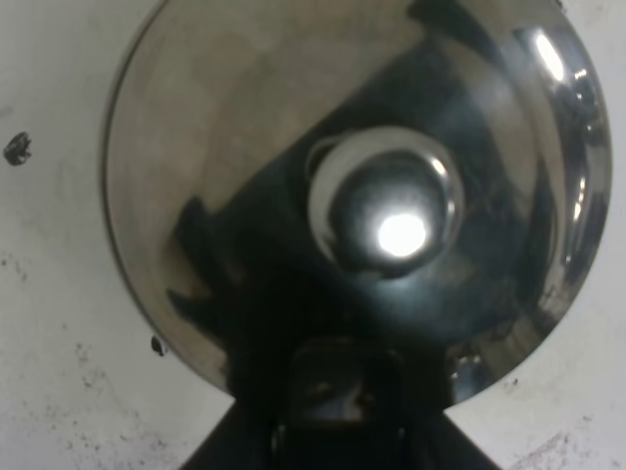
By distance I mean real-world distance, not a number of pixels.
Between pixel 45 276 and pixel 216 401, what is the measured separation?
0.070 m

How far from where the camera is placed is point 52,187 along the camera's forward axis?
0.193 meters

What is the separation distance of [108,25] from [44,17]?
0.067ft

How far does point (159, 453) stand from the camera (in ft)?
0.658

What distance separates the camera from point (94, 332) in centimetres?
19.7

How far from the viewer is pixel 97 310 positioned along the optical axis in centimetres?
19.7

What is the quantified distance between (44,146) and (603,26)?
185 mm

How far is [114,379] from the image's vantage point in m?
0.199

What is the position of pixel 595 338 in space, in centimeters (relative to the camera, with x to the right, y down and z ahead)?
(9.5, 3.5, 20.3)

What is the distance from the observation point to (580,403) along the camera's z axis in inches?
8.05

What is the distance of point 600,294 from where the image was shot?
20.2 cm

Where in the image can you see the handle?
[342, 387]

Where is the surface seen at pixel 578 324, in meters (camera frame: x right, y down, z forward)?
(0.090, 0.031, 0.202)

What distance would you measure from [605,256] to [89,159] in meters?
0.173

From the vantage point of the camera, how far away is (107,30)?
0.622 feet
